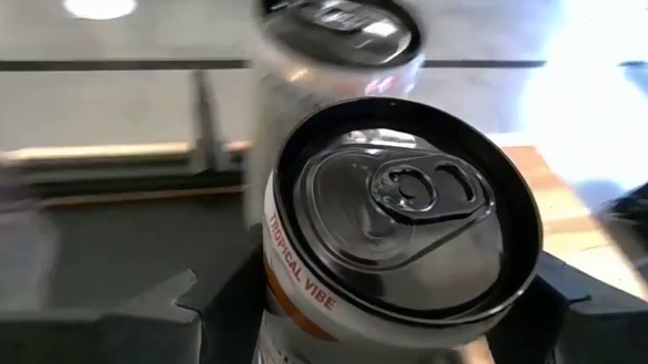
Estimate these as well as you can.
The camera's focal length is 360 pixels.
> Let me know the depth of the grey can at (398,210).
Measured from the camera, the grey can at (398,210) is 2.7 inches away.
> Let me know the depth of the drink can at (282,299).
Measured from the camera, the drink can at (282,299) is 2.8 inches away.
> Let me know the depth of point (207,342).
Measured from the camera, point (207,342) is 2.6 inches away.
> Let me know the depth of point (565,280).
Measured from the camera, point (565,280) is 2.7 inches away.
